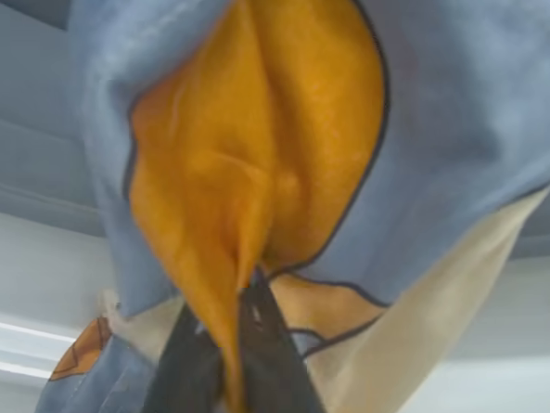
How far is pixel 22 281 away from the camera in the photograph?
0.483 feet

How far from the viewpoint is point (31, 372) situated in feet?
0.537

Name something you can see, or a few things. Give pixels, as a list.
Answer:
- clothes [258,134]

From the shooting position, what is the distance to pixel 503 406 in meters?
0.150

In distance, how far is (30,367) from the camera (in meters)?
0.164

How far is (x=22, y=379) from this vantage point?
16.6 cm
